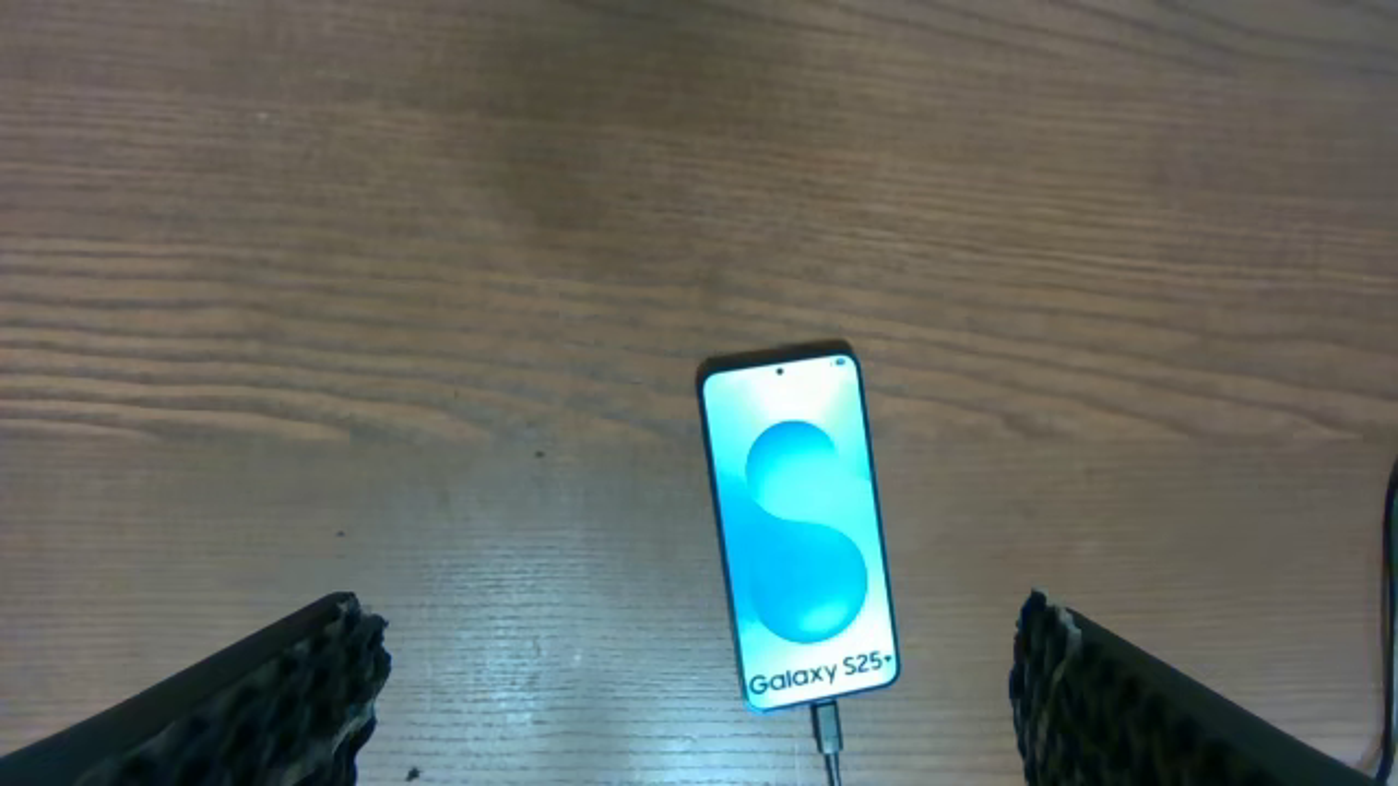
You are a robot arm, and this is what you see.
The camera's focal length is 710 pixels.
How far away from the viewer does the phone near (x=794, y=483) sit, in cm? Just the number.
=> 31.9
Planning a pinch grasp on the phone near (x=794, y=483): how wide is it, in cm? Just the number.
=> 7.4
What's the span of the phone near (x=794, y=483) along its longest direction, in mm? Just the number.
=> 159
